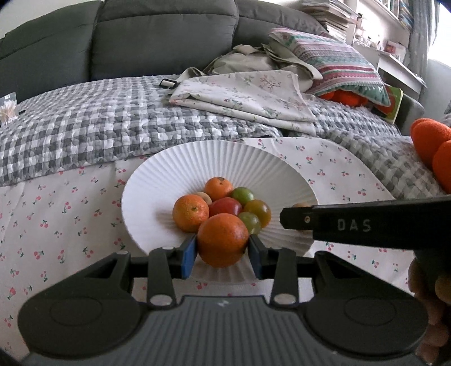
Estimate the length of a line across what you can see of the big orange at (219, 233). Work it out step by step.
Actual span ≈ 3.5 cm
Edges: (213, 216), (231, 265)
Span in pixels = √((231 - 213)² + (265 - 216)²) = 52 px
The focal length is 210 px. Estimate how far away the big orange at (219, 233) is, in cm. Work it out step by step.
Depth = focal length × actual span / span in pixels = 210 × 3.5 / 52 = 14.1 cm
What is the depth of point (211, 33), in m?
0.645
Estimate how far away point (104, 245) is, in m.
0.194
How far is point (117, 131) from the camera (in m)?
0.310
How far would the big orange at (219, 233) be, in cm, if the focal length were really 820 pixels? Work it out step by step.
Depth = focal length × actual span / span in pixels = 820 × 3.5 / 52 = 55.2 cm
